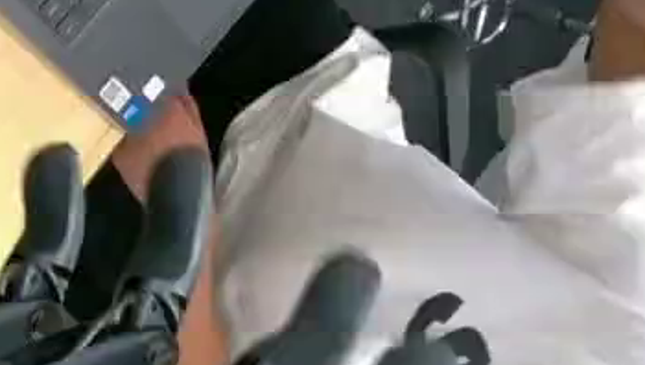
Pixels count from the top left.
The distance from the surface at <544, 345> to the surface at <415, 249> is 124mm.
The range from the camera to the surface at <306, 54> is 840mm.
The picture puts the surface at <644, 345> at a depth of 615mm.
Along the camera's viewing axis, the surface at <553, 255> is 648mm out.
Relative to the camera, the surface at <544, 345> sits at a depth of 630mm.
Measured point to point, the surface at <306, 54> and the surface at <644, 345> are 425mm apart.
